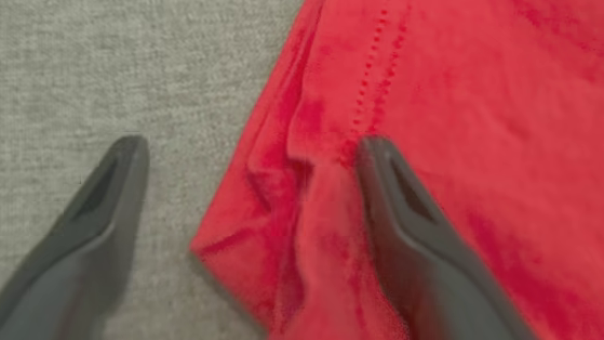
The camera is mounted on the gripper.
Question: Need depth of the spot at [338, 141] from the camera. A rough figure will do.
Answer: 10 cm

Question: For the log: distance between the spot at [184, 322] and the spot at [120, 1]? A rough figure will do.
Answer: 7 cm

Question: Distance from the spot at [119, 65] to the spot at [541, 74]? A rough figure will do.
Answer: 9 cm

